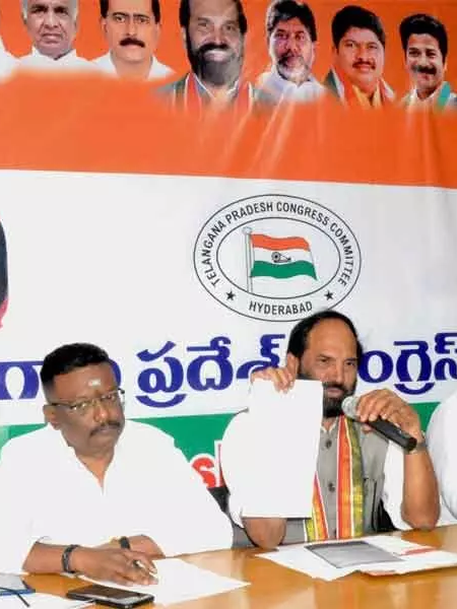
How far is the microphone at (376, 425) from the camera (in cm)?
286.3
